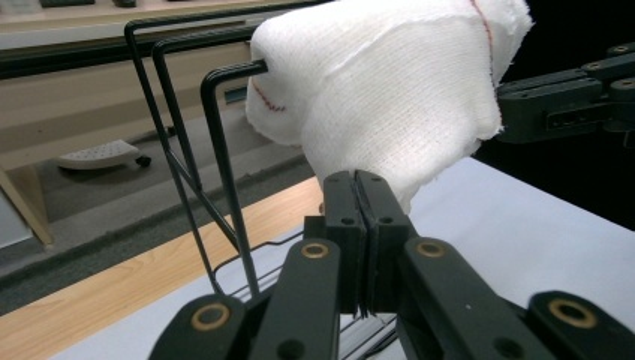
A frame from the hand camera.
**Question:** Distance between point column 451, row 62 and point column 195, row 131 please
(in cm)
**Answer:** 195.2

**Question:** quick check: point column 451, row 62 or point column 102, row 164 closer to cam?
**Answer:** point column 451, row 62

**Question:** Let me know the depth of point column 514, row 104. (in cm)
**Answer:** 15.2

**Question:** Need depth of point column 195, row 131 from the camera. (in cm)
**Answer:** 190.9

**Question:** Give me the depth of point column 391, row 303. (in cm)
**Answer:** 8.2

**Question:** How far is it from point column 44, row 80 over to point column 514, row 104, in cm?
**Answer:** 128.6

